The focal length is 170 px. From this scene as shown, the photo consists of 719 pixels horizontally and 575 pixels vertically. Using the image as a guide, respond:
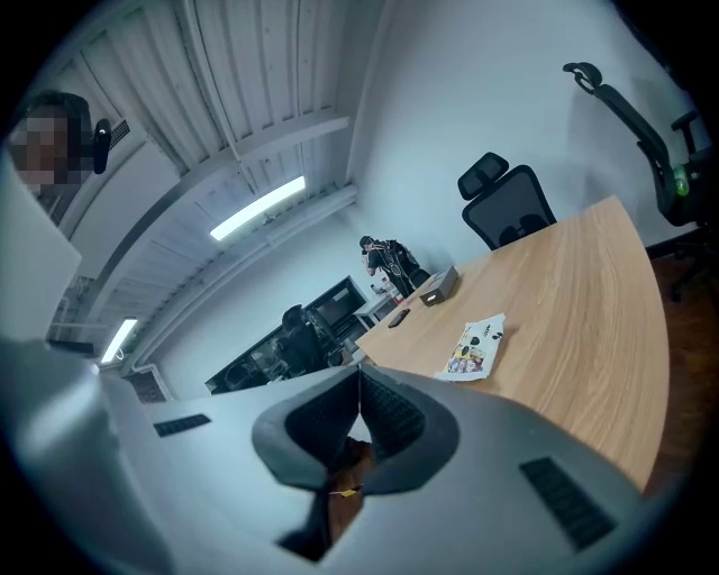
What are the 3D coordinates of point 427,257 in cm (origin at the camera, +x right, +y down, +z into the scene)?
(99.7, -40.4, 234.9)

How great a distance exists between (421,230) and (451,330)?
1.945 metres

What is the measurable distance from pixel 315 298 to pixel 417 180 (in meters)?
2.445

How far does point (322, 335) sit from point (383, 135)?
10.862 feet

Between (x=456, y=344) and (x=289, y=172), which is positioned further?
(x=289, y=172)

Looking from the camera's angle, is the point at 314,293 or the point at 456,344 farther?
the point at 314,293

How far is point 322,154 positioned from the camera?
2215 millimetres

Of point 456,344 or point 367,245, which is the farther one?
point 367,245

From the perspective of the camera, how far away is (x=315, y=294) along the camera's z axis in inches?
120.14

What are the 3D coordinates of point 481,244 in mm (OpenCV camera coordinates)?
(1260, -425, 1502)

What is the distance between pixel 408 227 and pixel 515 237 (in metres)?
1.616

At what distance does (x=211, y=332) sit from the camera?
2.561 meters

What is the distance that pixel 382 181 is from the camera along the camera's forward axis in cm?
208.0

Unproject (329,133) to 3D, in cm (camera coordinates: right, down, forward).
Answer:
(-40.6, -214.1, 189.4)

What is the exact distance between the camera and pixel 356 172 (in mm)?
2377

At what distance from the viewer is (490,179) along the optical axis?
0.782 m

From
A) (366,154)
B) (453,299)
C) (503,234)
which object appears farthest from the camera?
(366,154)

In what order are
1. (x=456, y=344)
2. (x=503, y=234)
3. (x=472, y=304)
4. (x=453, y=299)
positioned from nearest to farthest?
(x=456, y=344) → (x=472, y=304) → (x=453, y=299) → (x=503, y=234)

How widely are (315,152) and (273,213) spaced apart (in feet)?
4.241

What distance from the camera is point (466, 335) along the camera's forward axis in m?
0.328

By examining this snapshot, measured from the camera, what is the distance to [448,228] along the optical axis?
173.8 centimetres

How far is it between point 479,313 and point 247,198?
9.191ft

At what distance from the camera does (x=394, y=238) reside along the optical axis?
270.9 cm
